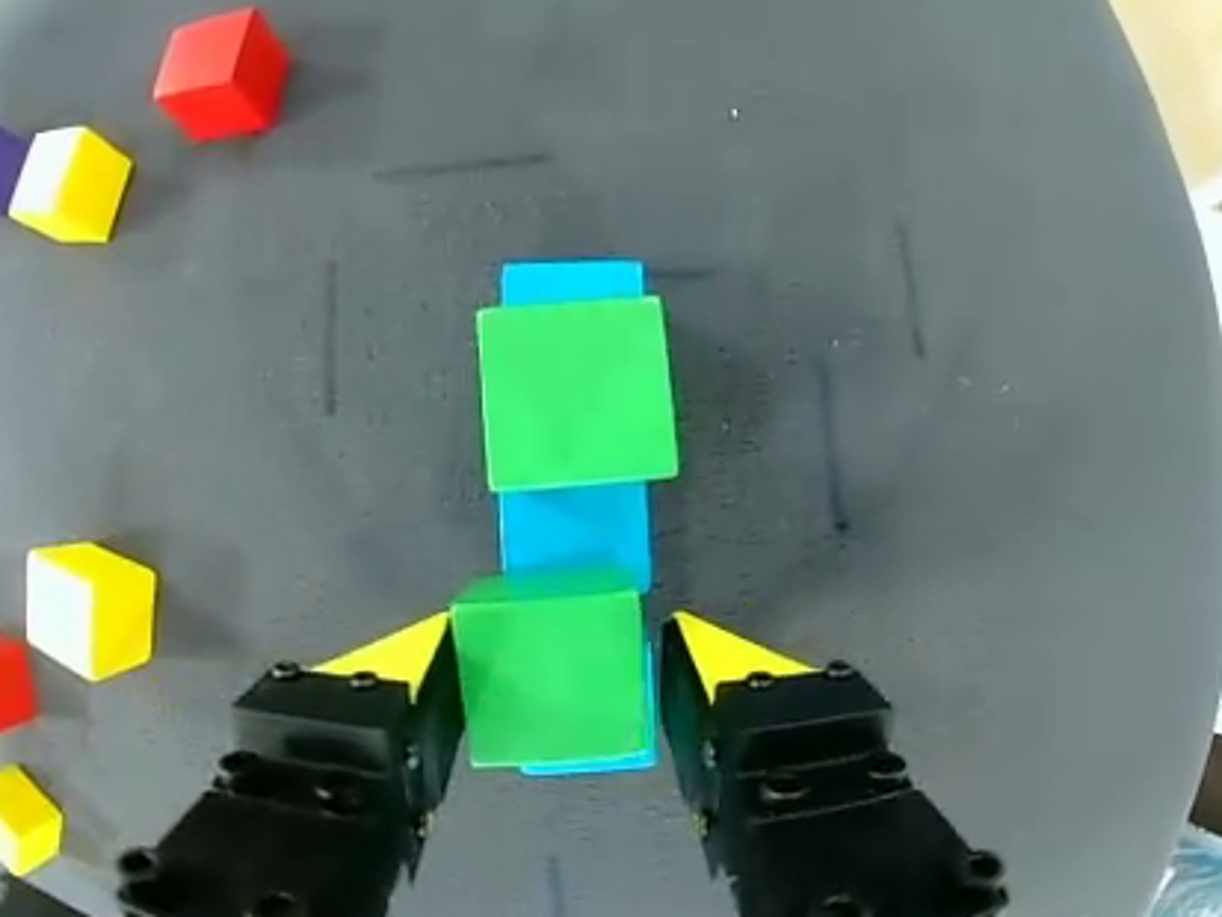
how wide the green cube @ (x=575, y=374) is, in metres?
0.029 m

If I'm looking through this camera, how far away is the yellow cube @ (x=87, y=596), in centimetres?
11.9 cm

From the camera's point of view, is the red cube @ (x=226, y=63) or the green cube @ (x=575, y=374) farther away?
the red cube

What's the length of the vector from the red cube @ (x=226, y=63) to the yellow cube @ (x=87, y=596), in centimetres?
15.1 cm

